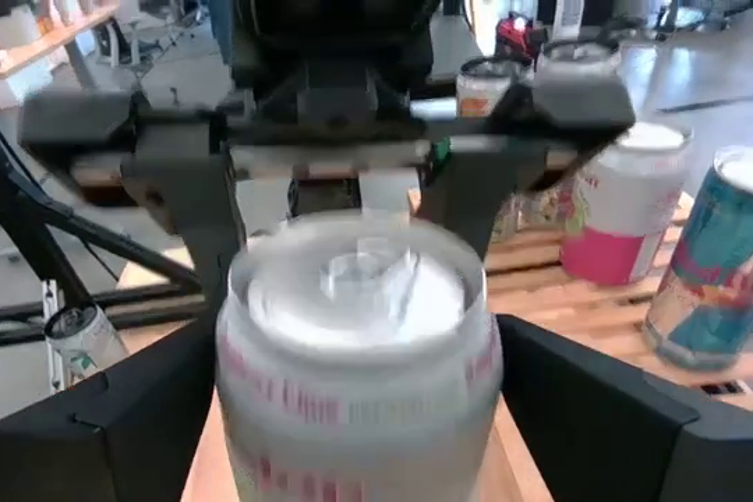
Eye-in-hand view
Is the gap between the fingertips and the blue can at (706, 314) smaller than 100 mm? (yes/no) no
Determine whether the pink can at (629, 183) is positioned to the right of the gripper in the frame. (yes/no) yes
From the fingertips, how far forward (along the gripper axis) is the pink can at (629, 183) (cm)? approximately 19.9 cm
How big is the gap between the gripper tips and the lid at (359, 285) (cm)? approximately 1.7 cm
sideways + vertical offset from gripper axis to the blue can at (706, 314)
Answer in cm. right 21.9 cm, then down 7.1 cm
